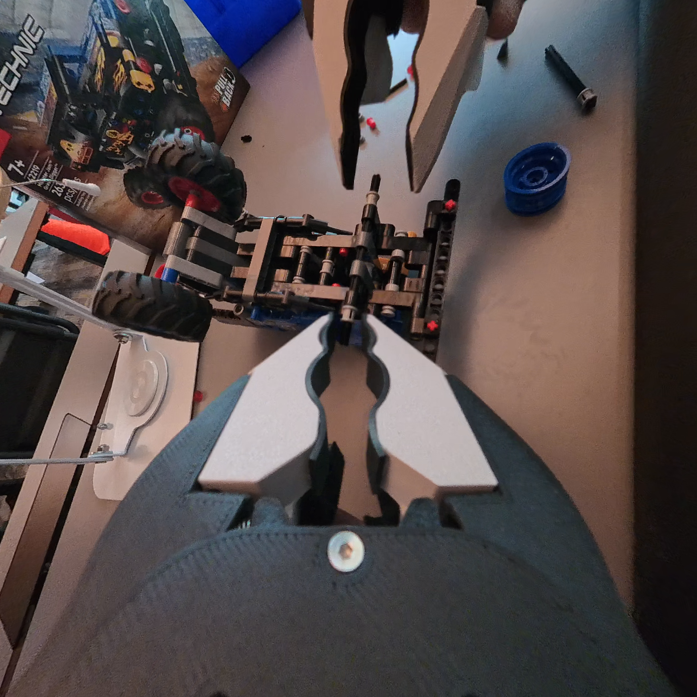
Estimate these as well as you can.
the spot at column 131, row 251 camera range	464 millimetres.
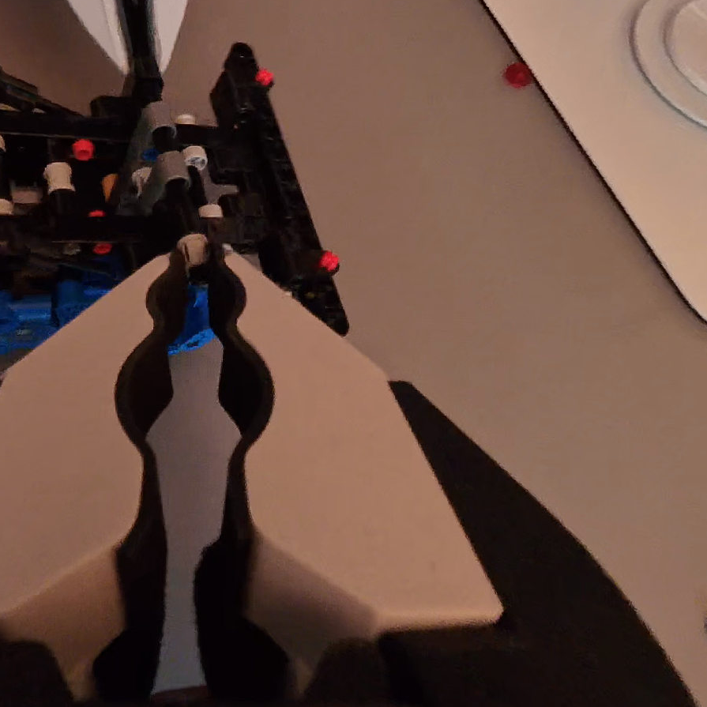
the spot at column 495, row 106 camera range	270 millimetres.
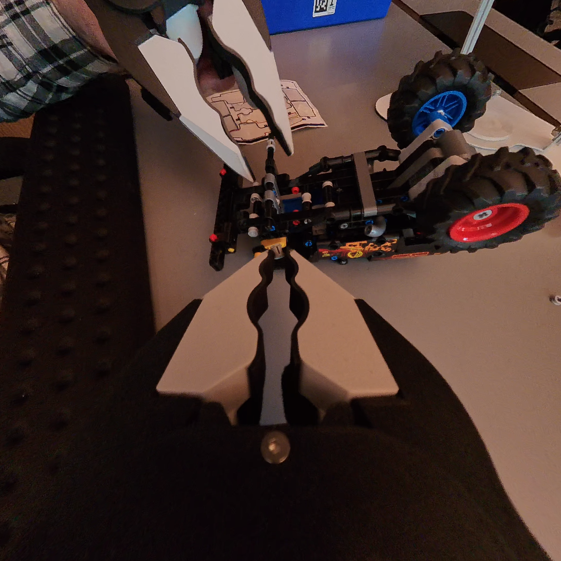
the black studded mat seen at column 73, row 236 camera range	199 millimetres.
